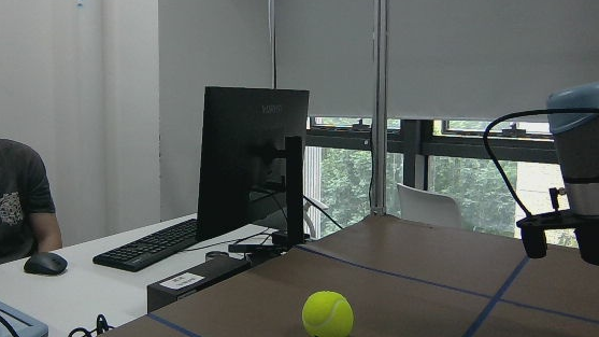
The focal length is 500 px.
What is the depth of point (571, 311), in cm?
76.5
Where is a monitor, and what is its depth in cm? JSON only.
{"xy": [253, 126], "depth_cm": 115.1}
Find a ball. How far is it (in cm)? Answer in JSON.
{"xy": [327, 311], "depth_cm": 64.9}
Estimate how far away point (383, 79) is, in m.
1.31
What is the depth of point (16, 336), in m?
0.63
